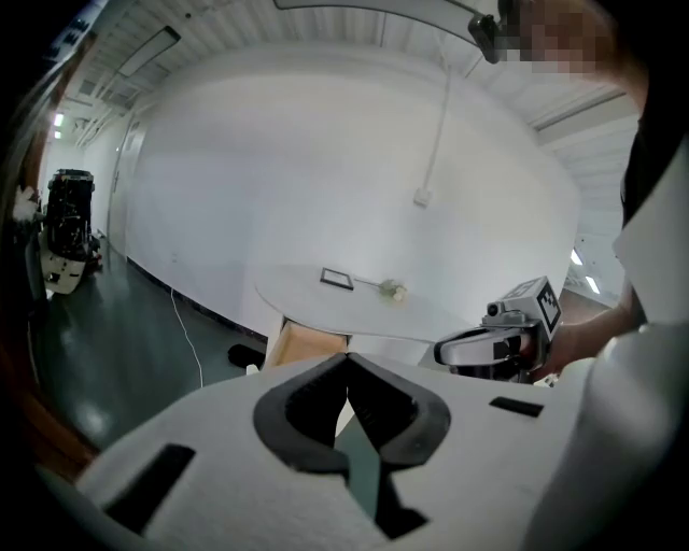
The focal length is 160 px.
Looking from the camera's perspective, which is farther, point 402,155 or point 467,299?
point 467,299

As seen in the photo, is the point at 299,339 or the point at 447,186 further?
the point at 447,186

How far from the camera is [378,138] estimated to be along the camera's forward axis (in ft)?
2.631

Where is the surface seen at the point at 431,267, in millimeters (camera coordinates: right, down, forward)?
(550, -45, 961)

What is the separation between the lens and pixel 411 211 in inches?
35.16

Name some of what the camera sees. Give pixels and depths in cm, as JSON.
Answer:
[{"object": "drawer", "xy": [308, 348], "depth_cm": 57.7}]

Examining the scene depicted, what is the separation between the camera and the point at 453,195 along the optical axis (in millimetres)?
853

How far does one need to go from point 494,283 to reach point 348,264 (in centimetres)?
110.9

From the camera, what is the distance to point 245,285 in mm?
1047

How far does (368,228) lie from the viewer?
3.047ft

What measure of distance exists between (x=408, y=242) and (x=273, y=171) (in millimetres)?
946

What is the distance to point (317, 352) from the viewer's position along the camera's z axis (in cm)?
57.6

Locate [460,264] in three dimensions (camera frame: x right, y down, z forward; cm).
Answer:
(76.8, -6.8, 94.7)

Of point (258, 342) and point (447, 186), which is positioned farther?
point (258, 342)

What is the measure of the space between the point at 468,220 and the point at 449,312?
0.645 meters

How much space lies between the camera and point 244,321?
3.663 feet

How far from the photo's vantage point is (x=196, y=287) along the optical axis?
1.083 meters

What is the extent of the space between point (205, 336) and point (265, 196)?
112.2 centimetres
